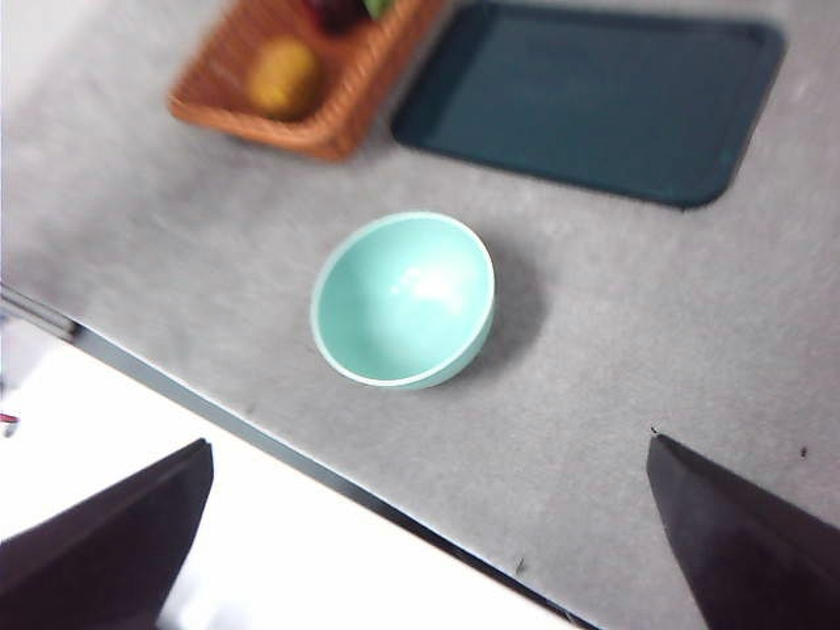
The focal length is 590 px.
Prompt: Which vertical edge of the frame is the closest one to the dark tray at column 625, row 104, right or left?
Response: right

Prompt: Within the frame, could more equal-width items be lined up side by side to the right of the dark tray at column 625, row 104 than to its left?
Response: no

